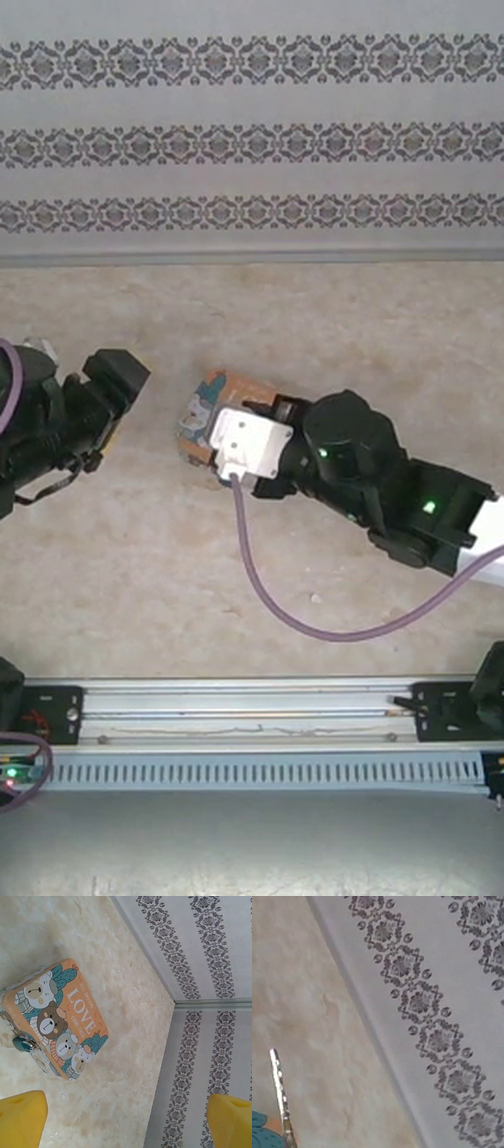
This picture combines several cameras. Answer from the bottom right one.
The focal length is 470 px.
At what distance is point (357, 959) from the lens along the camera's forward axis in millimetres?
733

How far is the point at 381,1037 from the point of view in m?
0.707

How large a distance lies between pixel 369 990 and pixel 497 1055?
20.4 centimetres

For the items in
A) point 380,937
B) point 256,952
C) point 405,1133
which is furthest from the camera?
point 380,937

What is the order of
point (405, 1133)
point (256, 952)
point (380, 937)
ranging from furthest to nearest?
1. point (380, 937)
2. point (405, 1133)
3. point (256, 952)

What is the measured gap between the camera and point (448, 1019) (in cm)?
66.6

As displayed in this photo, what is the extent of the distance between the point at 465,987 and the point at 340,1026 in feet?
0.566

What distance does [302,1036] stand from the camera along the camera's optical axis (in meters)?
0.564

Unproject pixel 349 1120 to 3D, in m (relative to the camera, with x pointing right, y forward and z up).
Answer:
(-0.035, 0.561, -0.115)

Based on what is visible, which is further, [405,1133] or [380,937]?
[380,937]

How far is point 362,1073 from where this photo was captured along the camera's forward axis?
2.053 feet

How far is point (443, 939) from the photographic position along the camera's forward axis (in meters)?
0.663

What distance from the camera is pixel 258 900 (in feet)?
2.051

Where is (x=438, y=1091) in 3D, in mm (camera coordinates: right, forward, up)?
(81, 676, -94)

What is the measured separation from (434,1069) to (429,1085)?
23 mm

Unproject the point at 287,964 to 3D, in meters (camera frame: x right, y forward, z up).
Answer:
(-0.119, 0.607, 0.075)

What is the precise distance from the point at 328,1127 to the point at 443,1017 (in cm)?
23.5

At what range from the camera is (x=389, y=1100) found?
0.645 meters

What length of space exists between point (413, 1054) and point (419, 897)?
222mm

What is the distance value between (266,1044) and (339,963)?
247 mm

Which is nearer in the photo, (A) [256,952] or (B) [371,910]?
(A) [256,952]

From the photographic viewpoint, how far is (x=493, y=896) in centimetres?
62.6
